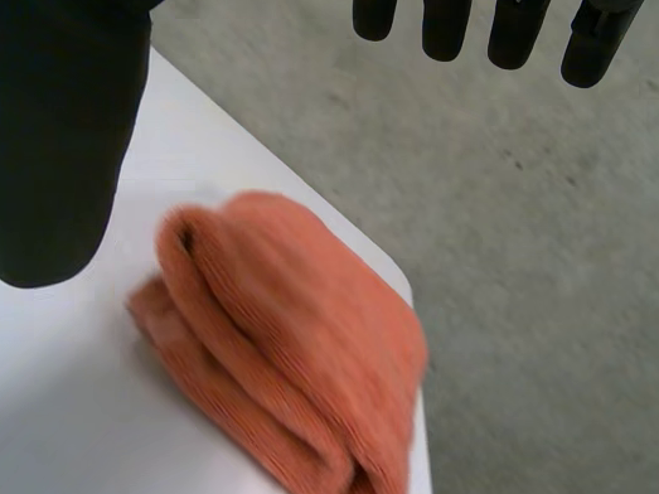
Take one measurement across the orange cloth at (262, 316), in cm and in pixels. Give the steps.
Physical size ≈ 18.1 cm
Edges: (163, 221), (407, 456)
Size in the image = √((407 − 163)² + (456 − 221)²) = 339 px
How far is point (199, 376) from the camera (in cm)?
24.1
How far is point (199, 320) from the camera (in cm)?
24.0
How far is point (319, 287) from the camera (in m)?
0.308
